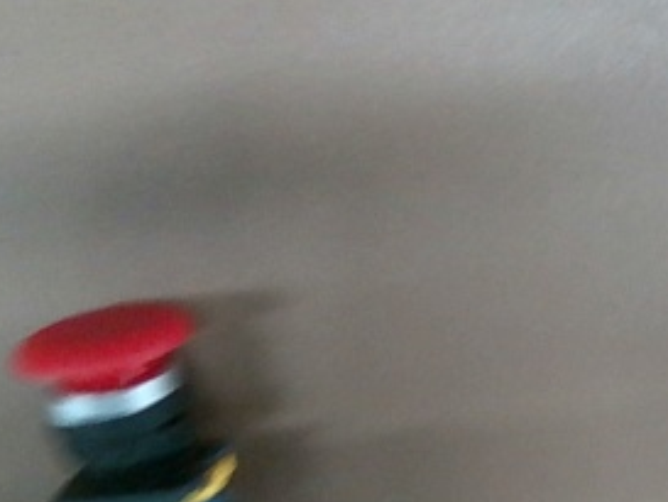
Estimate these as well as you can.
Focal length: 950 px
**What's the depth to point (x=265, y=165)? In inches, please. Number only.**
9.4

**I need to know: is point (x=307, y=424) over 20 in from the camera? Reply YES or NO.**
NO

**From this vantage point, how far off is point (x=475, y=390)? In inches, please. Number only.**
9.5

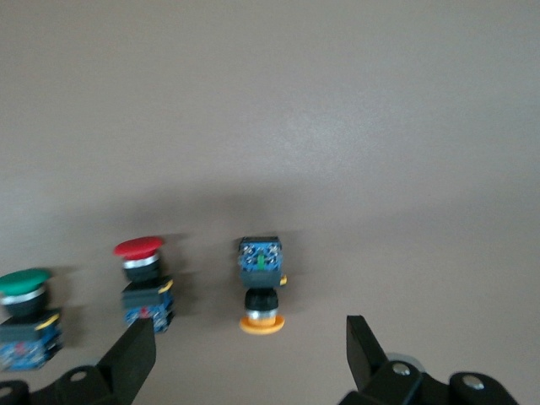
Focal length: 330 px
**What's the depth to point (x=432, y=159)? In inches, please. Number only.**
11.6

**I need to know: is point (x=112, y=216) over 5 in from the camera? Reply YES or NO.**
YES

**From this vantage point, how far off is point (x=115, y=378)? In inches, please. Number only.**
4.5

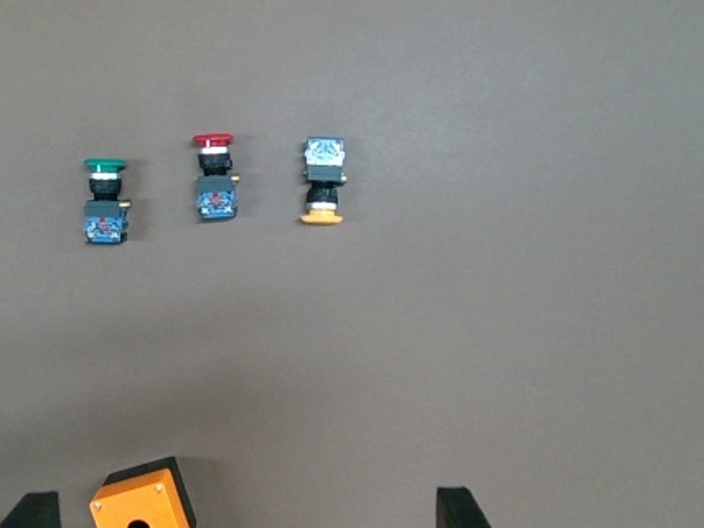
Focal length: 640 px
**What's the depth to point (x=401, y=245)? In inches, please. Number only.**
24.6

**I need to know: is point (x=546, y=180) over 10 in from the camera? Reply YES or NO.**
YES

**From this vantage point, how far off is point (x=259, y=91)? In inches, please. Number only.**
23.5

